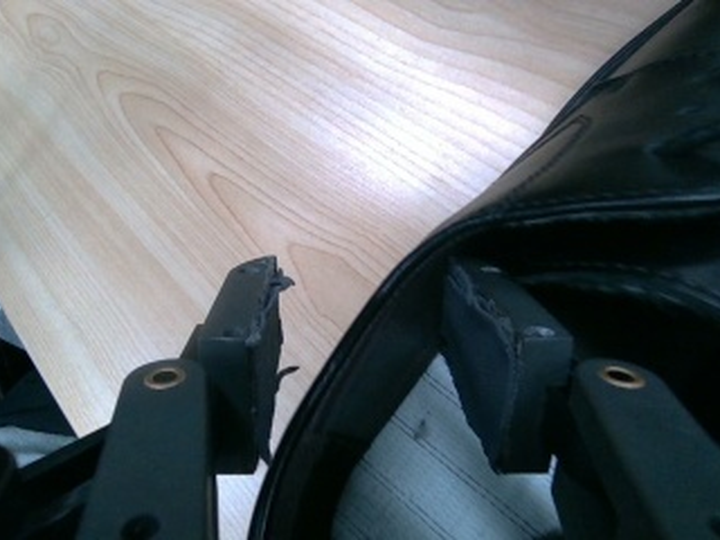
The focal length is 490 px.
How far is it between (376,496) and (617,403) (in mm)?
121

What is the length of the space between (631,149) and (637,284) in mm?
23

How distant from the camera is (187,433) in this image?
2.25 inches

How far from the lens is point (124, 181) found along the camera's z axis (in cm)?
24.4

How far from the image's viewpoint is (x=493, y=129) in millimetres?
198

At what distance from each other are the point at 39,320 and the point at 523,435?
243 mm

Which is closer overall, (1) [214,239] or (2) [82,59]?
(1) [214,239]

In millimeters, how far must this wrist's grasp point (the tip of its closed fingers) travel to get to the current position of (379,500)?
90

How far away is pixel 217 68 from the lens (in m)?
0.249

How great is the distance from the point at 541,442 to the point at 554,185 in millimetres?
42

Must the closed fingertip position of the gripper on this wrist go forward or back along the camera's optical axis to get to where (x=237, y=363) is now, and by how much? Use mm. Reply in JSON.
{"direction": "back", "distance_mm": 40}

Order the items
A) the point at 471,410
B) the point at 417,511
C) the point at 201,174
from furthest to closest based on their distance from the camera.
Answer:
the point at 201,174
the point at 417,511
the point at 471,410

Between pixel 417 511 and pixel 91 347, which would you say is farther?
pixel 91 347

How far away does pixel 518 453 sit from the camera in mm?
79

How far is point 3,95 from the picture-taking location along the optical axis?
295mm

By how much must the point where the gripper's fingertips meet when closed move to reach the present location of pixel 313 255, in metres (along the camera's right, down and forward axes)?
(-0.020, -0.013, 0.090)

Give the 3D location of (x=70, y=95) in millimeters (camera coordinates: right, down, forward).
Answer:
(-172, -104, 277)

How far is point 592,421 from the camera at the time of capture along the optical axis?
0.064 m

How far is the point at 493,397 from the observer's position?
3.17 inches

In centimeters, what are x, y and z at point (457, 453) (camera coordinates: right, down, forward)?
(3.2, 6.1, 16.5)

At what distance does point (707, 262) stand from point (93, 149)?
27.5 centimetres

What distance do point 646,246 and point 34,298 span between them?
0.265m

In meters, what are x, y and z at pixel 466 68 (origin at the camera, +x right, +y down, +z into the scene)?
(0.045, -0.085, 0.210)

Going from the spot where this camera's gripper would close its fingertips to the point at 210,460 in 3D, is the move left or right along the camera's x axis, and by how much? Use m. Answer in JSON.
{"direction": "left", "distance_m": 0.018}

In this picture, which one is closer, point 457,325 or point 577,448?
point 577,448

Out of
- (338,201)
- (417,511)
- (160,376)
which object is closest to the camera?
(160,376)

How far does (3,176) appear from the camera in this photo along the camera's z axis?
0.893 ft
